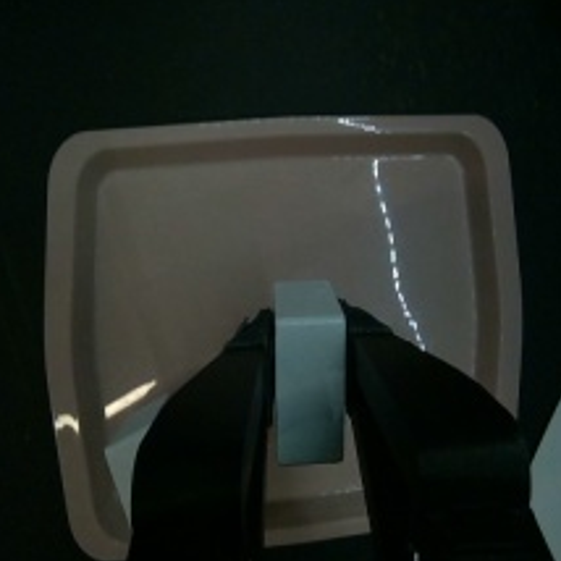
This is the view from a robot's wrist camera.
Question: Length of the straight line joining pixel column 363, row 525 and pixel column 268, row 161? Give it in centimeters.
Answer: 14.6 centimeters

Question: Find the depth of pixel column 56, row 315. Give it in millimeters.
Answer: 188 millimeters

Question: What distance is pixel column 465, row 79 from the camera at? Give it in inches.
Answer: 8.8 inches

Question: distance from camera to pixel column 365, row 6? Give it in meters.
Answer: 0.219 meters

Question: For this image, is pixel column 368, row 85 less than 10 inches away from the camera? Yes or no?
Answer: Yes

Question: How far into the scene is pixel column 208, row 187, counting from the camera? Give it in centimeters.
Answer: 20.7 centimeters

